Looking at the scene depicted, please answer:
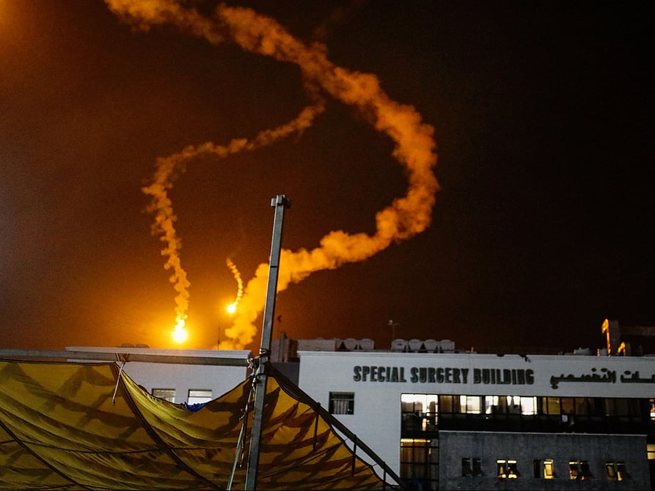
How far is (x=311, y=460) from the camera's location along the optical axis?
1048 cm

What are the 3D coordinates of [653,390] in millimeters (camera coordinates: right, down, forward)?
(17761, 7910, 36569)

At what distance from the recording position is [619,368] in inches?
1463

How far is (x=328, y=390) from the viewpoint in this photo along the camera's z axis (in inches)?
1492

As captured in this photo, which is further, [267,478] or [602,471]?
[602,471]

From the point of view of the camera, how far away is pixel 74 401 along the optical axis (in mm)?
8485

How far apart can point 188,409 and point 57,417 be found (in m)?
1.61

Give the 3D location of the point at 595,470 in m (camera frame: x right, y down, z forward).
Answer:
(13.57, 11.43, 34.09)

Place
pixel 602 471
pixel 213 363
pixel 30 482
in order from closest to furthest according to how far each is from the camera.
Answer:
pixel 213 363
pixel 30 482
pixel 602 471

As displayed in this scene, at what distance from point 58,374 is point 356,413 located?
30.4 metres

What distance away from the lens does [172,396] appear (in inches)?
1475

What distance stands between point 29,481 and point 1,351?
9.54ft

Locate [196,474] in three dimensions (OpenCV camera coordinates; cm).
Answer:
(-188, 331, 1005)

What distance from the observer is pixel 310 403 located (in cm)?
868

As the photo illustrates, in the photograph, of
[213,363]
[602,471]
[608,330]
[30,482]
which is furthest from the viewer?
[608,330]

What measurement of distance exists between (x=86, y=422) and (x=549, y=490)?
30.5m

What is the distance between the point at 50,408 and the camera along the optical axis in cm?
854

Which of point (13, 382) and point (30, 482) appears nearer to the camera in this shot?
point (13, 382)

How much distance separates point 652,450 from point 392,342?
595 inches

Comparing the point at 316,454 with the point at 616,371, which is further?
the point at 616,371

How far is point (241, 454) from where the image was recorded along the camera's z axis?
28.0 feet

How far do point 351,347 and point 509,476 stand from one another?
1138cm

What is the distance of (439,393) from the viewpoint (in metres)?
37.5
